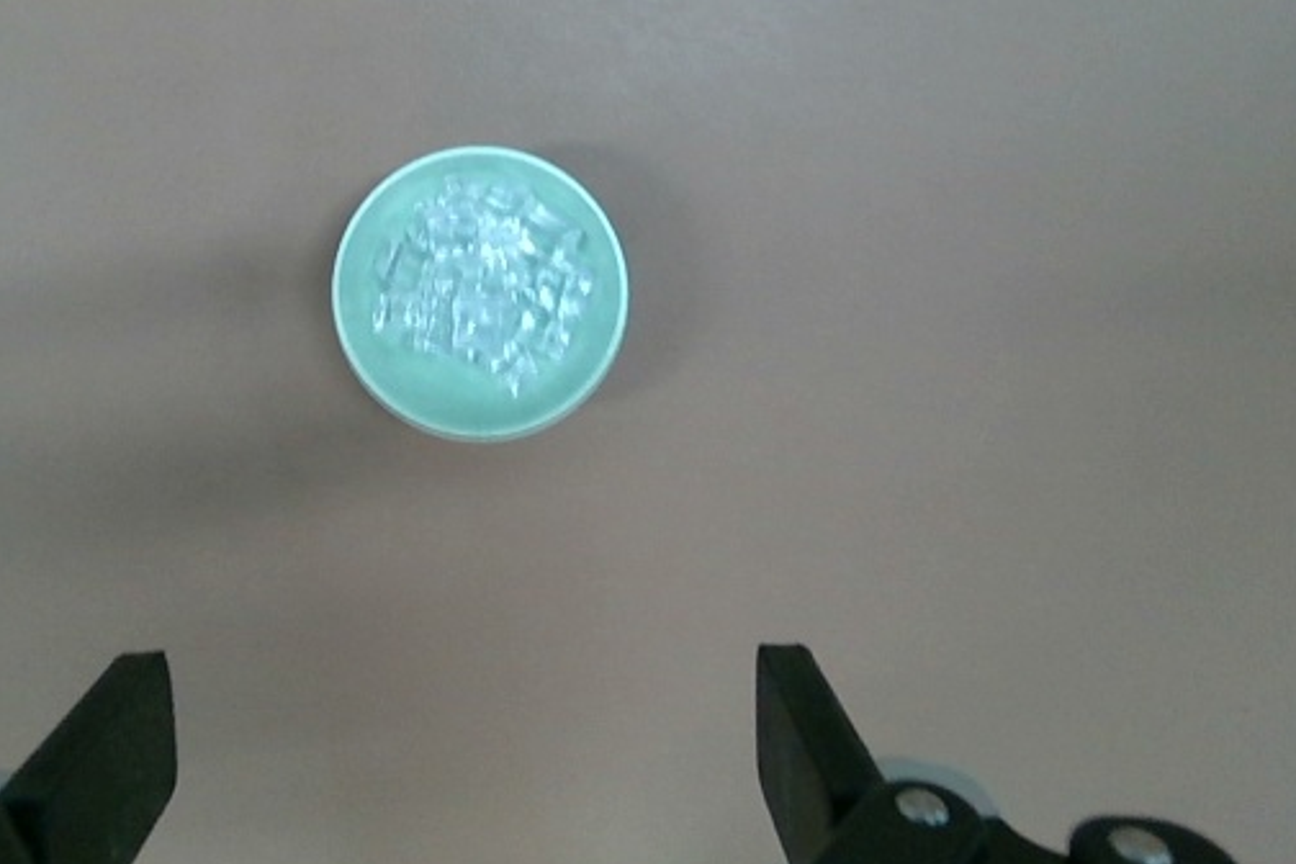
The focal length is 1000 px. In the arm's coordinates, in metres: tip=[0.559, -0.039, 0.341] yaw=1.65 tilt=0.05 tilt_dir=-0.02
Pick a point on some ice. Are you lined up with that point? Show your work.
Ice: at (487, 276)
Going straight down, the gripper lands at: (504, 316)
Error right in the picture: about -0.008 m
Error up in the picture: about 0.020 m
Picture right, in the arm's axes = (cos(yaw), sin(yaw)) = (cos(1.65), sin(1.65)) = (-0.079, 0.997)
Picture up, in the arm's axes = (-sin(yaw), cos(yaw)) = (-0.997, -0.079)
Move = error right * picture right + error up * picture up = -0.008 * (-0.079, 0.997) + 0.020 * (-0.997, -0.079) = (-0.019, -0.010) m
Goal = tip + move = (0.559, -0.039) + (-0.019, -0.010) = (0.540, -0.049) m
Length of the move = sqrt((-0.019)^2 + (-0.010)^2) = 0.021 m
Lined up (within 0.02 m)? 0.021 >= 0.02, so no
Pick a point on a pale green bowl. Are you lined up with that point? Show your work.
Pale green bowl: at (448, 397)
Going straight down, the gripper lands at: (504, 316)
Error right in the picture: about -0.028 m
Error up in the picture: about -0.038 m
Picture right, in the arm's axes = (cos(yaw), sin(yaw)) = (cos(1.65), sin(1.65)) = (-0.079, 0.997)
Picture up, in the arm's axes = (-sin(yaw), cos(yaw)) = (-0.997, -0.079)
Move = error right * picture right + error up * picture up = -0.028 * (-0.079, 0.997) + (-0.038) * (-0.997, -0.079) = (0.040, -0.025) m
Goal = tip + move = (0.559, -0.039) + (0.040, -0.025) = (0.599, -0.064) m
Length of the move = sqrt(0.040^2 + (-0.025)^2) = 0.047 m
Lined up (within 0.02 m)? 0.047 >= 0.02, so no
